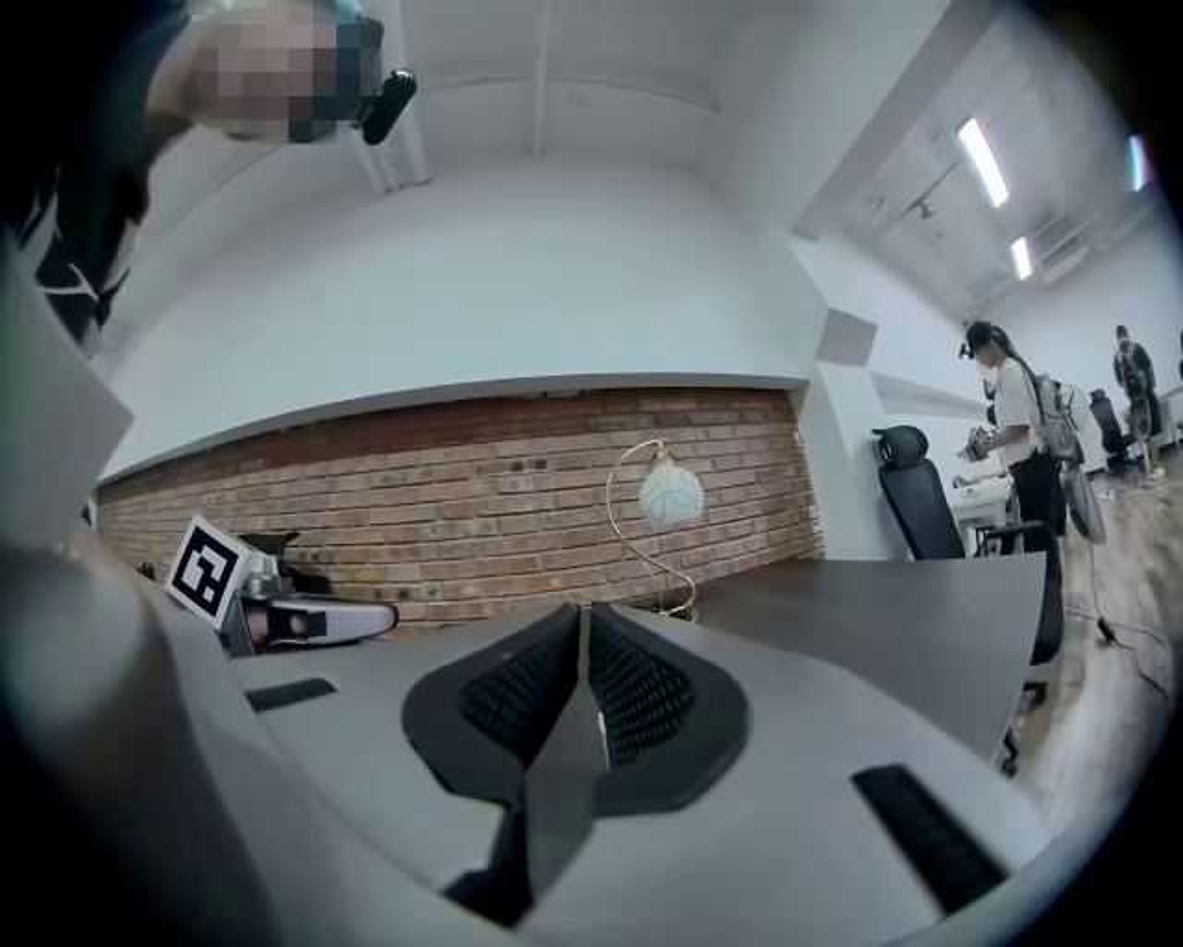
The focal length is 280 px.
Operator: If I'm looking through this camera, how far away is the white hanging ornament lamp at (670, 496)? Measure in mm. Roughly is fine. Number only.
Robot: 526
